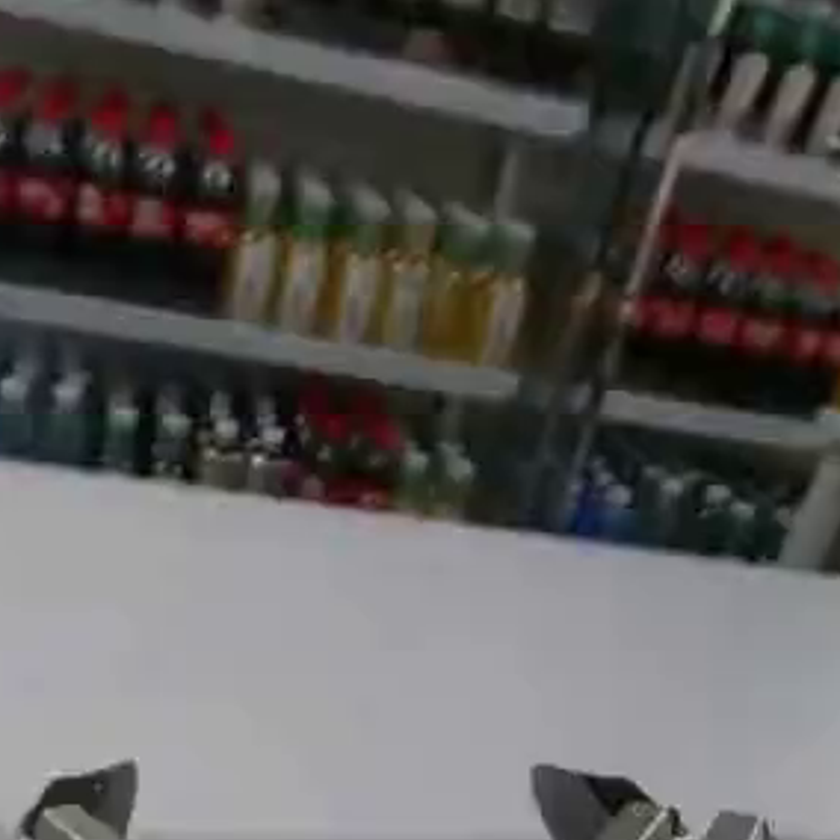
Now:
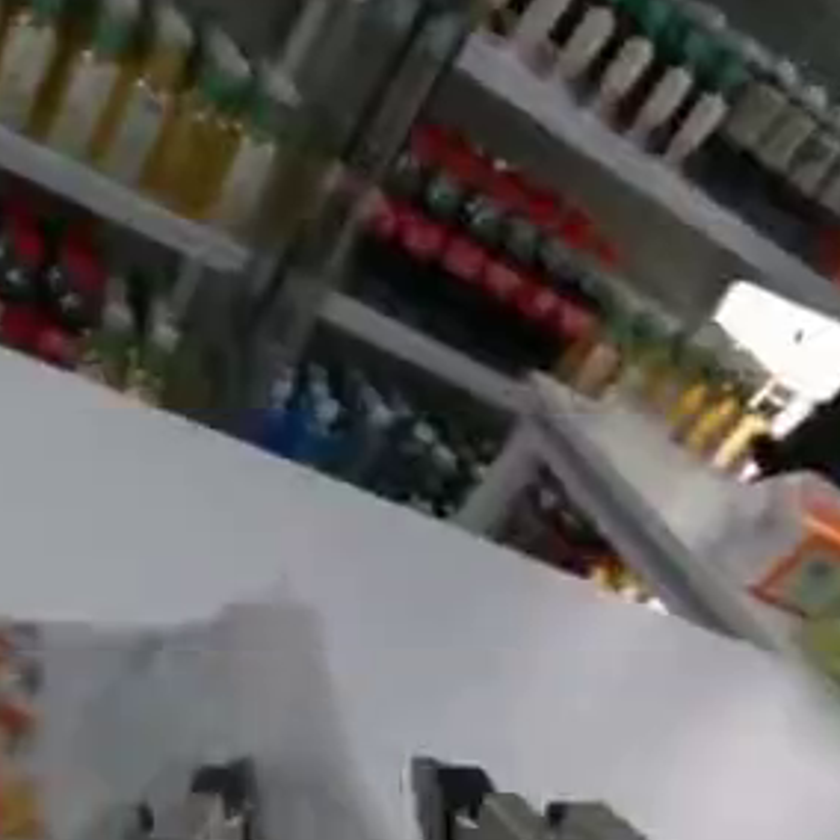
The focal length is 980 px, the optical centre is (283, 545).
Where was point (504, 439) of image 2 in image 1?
[808, 479]
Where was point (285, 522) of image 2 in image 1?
[720, 610]
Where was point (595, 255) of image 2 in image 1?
out of view
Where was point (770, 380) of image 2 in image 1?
out of view
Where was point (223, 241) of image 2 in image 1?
[493, 374]
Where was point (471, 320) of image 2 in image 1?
[740, 377]
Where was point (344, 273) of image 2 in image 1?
[617, 372]
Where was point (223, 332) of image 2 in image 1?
[509, 451]
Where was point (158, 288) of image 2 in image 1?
[439, 427]
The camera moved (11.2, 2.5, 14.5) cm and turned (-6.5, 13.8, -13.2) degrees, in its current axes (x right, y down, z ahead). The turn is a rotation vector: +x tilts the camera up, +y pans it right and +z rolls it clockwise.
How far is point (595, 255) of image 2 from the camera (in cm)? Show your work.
In image 1: out of view, so can't triangulate
Depth ≈ 142.2 cm
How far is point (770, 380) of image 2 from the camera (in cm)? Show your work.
In image 1: out of view, so can't triangulate
Depth ≈ 161.3 cm
